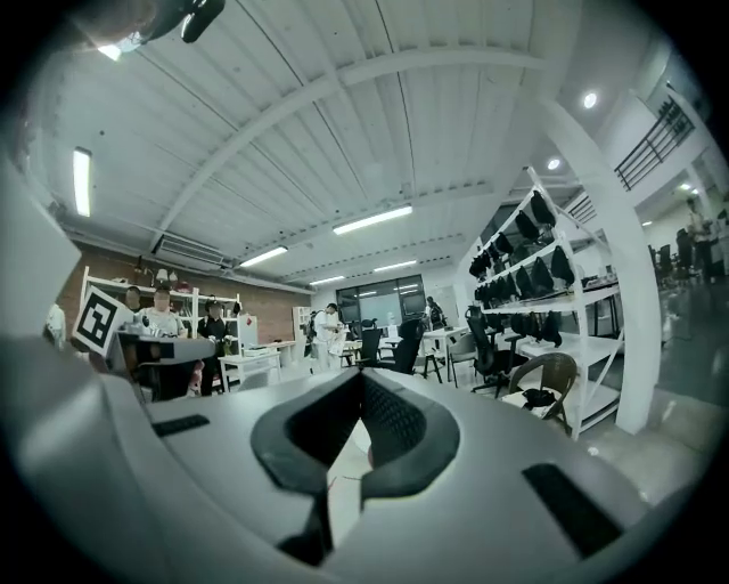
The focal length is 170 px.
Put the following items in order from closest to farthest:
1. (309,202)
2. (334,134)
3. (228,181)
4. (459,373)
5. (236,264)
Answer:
1. (334,134)
2. (228,181)
3. (309,202)
4. (459,373)
5. (236,264)

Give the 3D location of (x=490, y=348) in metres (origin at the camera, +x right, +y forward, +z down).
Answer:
(1.385, 1.573, 0.684)

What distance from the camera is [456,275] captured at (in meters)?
4.714

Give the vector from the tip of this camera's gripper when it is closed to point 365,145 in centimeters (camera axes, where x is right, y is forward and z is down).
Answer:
(2.2, 143.2, -155.3)

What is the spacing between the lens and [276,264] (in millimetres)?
4325

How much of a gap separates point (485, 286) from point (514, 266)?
83.2 centimetres

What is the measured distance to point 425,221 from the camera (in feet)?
10.624

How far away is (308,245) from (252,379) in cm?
291.3

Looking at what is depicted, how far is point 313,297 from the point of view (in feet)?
17.316

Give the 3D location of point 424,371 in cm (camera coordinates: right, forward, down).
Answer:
(75.5, 194.9, 106.3)

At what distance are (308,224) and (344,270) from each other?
2230 mm

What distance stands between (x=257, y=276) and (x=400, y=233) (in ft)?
13.708

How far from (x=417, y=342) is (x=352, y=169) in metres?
2.079

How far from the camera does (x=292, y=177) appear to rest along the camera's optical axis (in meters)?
1.818

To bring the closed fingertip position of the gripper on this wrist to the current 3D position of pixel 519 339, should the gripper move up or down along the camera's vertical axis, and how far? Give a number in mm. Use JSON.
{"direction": "down", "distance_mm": 505}

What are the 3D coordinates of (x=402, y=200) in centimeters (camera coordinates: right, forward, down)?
(61.2, 250.6, -134.7)

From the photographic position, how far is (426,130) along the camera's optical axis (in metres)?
1.362

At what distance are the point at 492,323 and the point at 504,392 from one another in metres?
0.901

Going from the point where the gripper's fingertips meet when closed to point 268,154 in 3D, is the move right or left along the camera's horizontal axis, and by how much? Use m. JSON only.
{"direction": "left", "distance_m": 1.011}

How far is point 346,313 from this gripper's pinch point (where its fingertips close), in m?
4.932

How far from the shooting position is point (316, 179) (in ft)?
6.303

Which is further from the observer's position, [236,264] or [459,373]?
[236,264]

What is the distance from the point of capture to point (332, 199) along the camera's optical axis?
7.628 ft

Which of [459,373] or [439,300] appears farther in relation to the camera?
[439,300]

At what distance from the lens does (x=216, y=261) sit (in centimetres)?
312.1

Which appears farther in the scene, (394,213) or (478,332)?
(394,213)

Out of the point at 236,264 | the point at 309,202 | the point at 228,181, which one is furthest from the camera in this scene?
the point at 236,264
